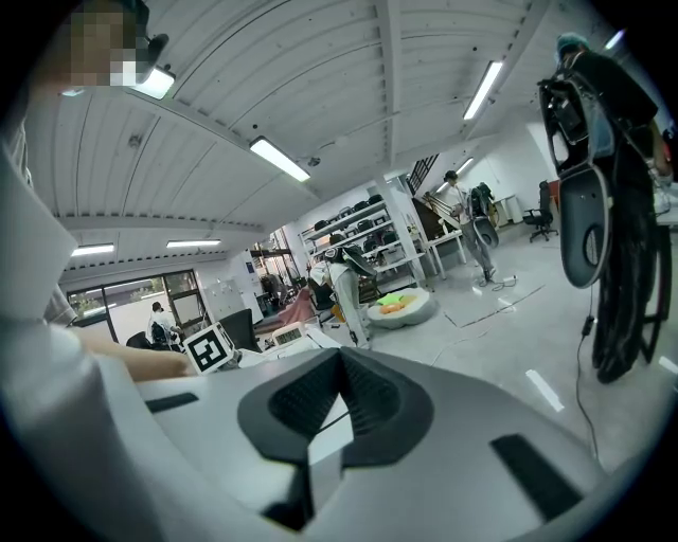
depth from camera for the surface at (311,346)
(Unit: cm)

It's about 41.8 cm away.

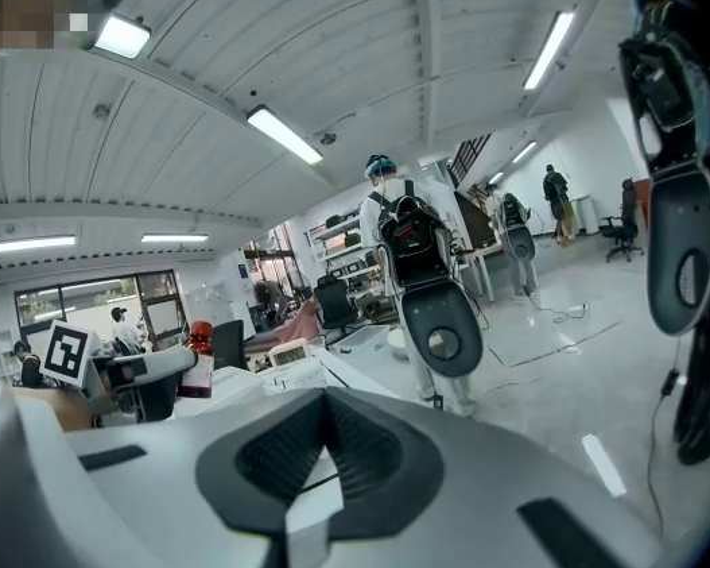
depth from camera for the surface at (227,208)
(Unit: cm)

It's about 301.9 cm away.

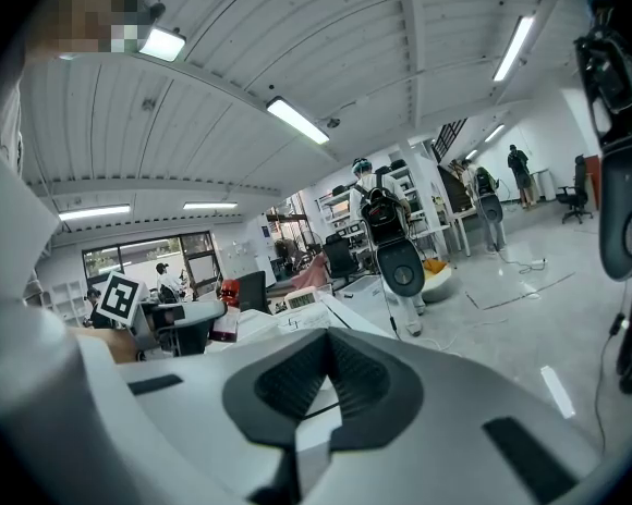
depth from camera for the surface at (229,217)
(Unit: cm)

It's about 480.5 cm away.

